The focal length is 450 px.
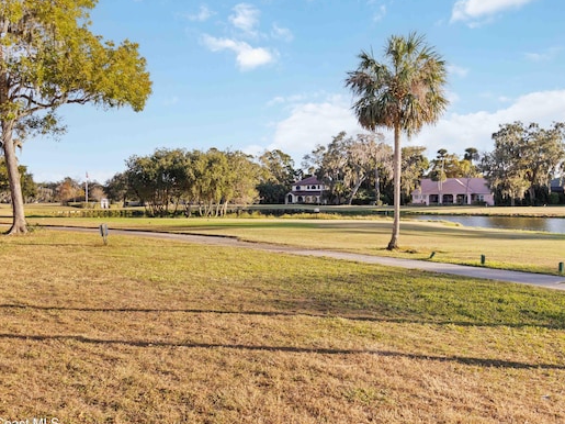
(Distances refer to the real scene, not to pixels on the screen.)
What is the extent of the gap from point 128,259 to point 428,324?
352 inches

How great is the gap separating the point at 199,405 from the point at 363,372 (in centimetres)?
172

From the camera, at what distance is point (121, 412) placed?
3.58 metres

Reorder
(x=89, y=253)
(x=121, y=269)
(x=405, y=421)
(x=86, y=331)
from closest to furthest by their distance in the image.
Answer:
(x=405, y=421) < (x=86, y=331) < (x=121, y=269) < (x=89, y=253)

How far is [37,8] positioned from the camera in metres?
15.6

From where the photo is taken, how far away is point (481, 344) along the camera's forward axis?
5663 millimetres

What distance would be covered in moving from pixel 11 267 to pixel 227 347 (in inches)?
328

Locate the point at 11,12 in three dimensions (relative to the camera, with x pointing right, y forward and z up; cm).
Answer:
(-938, 1500, 689)

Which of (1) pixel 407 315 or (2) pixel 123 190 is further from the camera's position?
(2) pixel 123 190

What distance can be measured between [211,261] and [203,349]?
7.44 meters

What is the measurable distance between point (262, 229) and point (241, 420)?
2647 cm

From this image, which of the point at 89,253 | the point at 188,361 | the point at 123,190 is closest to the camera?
the point at 188,361

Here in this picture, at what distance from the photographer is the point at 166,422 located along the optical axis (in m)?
3.44

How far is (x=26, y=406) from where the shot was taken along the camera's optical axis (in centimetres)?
361

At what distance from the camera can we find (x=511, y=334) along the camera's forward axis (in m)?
6.15

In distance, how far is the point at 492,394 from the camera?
162 inches

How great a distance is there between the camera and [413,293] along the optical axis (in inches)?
343

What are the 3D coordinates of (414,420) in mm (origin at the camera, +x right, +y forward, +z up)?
(1037, 3596, -1645)

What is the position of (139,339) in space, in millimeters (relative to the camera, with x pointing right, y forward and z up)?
(-1757, 5423, -1572)

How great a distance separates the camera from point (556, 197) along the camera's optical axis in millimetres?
78283

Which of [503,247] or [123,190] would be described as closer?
[503,247]

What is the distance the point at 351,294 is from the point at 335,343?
121 inches

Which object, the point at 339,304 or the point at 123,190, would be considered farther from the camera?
the point at 123,190
